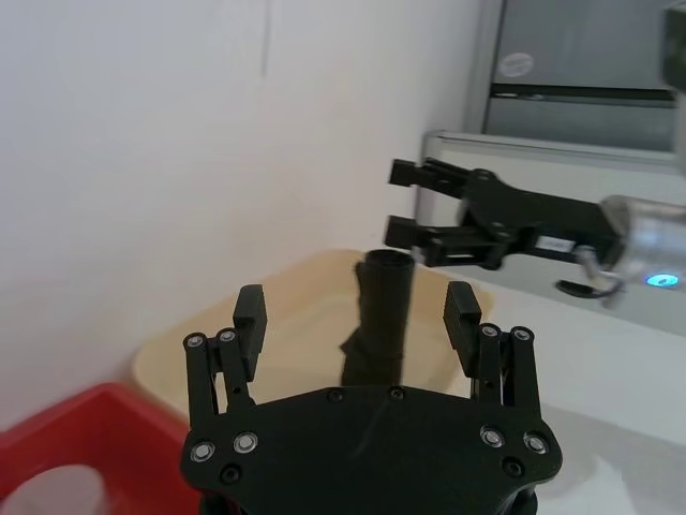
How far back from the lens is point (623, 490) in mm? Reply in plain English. 383 millimeters from the camera.
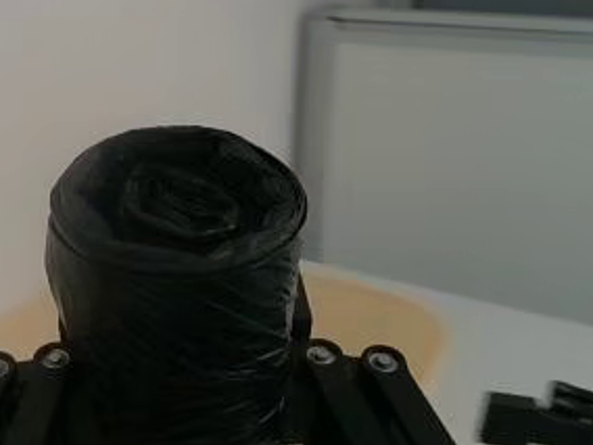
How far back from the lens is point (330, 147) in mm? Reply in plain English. 937 millimeters from the camera.
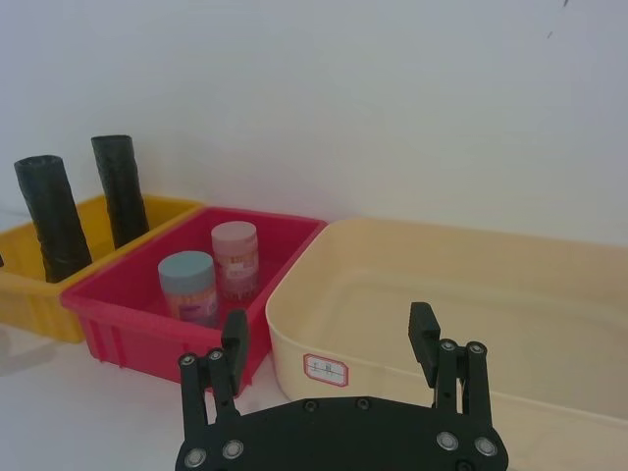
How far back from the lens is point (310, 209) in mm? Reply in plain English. 497 millimeters from the camera.
